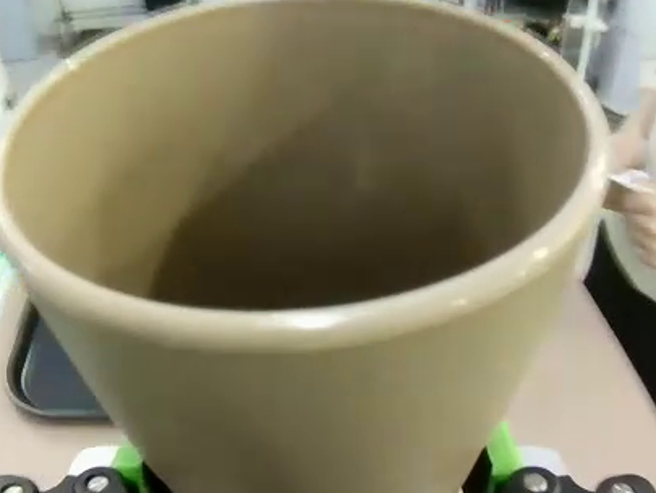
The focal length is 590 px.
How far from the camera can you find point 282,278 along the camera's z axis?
0.141 metres

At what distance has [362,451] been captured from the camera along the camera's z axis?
0.219 feet

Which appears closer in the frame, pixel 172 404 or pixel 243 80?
pixel 172 404

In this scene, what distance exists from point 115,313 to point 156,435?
0.087 feet

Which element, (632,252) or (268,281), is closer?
(268,281)

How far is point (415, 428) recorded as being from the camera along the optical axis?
0.066 meters

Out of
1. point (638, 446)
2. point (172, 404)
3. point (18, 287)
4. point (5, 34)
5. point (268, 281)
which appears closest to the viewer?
point (172, 404)

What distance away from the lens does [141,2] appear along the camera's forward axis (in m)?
3.835

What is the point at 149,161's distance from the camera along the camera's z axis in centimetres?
10.7

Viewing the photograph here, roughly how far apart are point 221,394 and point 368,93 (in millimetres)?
73

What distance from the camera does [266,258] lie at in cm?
13.6

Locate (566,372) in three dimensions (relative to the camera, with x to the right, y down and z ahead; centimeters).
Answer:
(20.9, 11.0, 47.4)

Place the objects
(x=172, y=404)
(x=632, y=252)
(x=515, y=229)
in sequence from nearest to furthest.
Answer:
(x=172, y=404), (x=515, y=229), (x=632, y=252)

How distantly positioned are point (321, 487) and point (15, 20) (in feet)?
13.889

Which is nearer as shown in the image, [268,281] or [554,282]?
[554,282]

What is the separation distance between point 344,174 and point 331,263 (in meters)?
0.025

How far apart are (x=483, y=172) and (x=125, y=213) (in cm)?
6.8

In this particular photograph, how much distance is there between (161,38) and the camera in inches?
3.83

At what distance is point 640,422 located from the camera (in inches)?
16.77

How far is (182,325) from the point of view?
0.170 ft

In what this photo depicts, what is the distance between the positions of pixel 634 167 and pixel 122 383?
27.89 inches

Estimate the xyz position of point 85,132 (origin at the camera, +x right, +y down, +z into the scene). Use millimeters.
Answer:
(-41, -19, 91)

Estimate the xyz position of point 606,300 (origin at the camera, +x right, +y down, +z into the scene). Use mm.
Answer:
(393, 78, 756)
